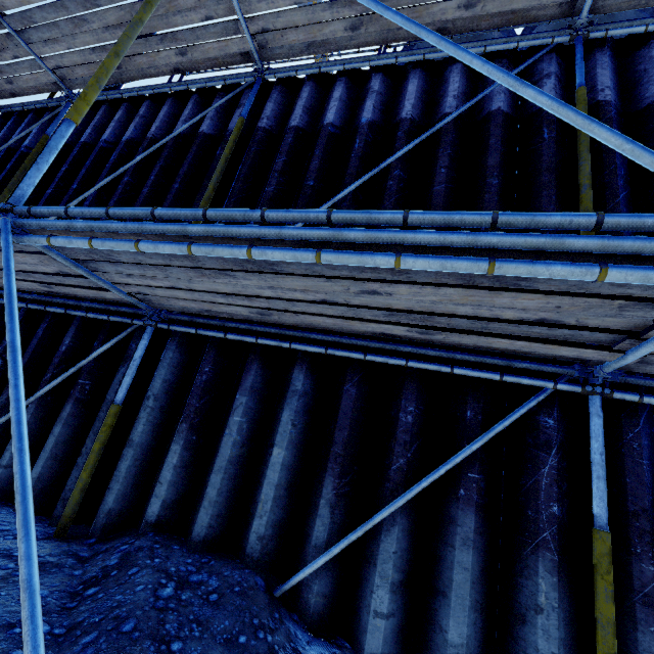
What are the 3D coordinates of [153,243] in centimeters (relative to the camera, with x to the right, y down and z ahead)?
(-92, -44, 174)

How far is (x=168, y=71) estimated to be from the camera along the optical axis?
17.3ft

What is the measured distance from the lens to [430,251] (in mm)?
1484

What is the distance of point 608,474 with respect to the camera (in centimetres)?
225

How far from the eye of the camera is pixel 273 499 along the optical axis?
266 cm

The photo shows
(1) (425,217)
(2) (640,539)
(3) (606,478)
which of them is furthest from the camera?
(3) (606,478)

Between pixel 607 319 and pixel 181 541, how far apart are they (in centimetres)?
345

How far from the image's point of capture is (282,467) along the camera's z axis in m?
2.75

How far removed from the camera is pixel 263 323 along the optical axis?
3.32 meters

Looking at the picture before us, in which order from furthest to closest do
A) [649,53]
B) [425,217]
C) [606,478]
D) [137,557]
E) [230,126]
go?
[230,126]
[649,53]
[137,557]
[606,478]
[425,217]

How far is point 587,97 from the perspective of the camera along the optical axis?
3248 millimetres

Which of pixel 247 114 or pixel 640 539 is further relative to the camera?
pixel 247 114

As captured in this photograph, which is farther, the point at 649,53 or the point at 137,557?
the point at 649,53

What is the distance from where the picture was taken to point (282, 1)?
13.3ft

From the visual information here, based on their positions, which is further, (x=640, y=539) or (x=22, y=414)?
(x=640, y=539)

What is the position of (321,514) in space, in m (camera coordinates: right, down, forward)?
(-0.04, 1.45, 2.53)

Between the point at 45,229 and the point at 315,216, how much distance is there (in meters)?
1.99

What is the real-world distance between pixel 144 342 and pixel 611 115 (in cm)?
527

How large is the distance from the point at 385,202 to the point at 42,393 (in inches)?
170

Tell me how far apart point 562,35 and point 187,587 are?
6.40 m

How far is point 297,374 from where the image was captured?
3020mm

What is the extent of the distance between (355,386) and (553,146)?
10.3 feet

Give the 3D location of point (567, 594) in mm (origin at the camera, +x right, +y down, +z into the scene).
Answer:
(1529, 1698, 2078)
